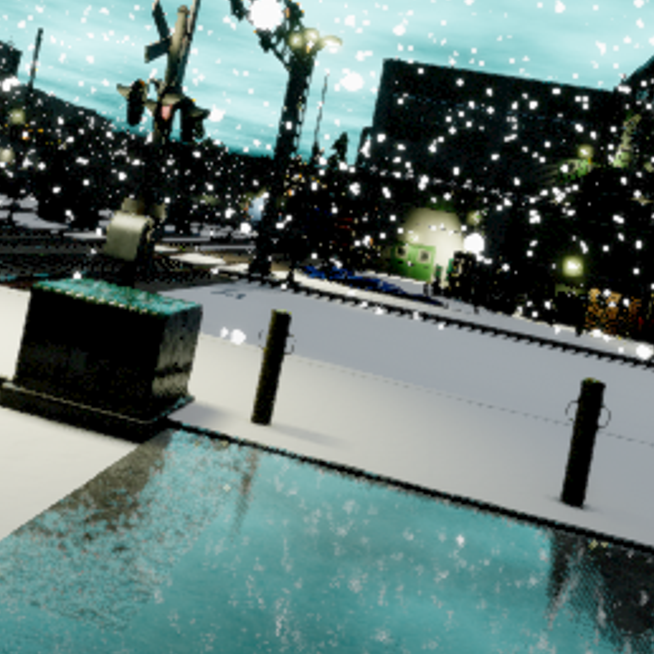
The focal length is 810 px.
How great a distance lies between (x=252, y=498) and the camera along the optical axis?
6.55 m

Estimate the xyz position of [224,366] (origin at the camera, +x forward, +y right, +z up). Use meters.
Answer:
(11.17, -1.43, -0.47)

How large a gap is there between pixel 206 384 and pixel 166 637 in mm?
5658

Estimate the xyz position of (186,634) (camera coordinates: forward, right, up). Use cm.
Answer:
(437, -73, -151)

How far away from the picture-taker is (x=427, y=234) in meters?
57.1

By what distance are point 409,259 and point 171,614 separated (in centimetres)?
5366

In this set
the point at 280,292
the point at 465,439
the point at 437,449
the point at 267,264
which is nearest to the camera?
the point at 437,449

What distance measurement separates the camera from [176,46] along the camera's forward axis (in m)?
12.3

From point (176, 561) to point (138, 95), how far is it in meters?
8.59

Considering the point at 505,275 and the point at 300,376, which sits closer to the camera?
the point at 300,376

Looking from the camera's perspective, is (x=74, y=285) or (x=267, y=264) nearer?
(x=74, y=285)

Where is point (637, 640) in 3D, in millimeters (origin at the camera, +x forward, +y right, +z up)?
(5698, 1898, -1882)

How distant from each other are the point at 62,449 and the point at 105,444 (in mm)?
481

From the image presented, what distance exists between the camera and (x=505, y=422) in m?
11.7

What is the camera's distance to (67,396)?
760 centimetres

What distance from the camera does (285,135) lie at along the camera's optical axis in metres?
29.5

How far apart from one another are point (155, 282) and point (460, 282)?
85.3ft

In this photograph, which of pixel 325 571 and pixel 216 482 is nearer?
pixel 325 571

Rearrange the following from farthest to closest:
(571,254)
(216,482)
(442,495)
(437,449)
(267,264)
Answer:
(571,254) → (267,264) → (437,449) → (442,495) → (216,482)

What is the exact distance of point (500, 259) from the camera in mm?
40871

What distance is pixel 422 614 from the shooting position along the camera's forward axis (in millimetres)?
5281

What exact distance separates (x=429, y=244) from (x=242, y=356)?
4610 centimetres

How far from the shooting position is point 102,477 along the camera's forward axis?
628 centimetres
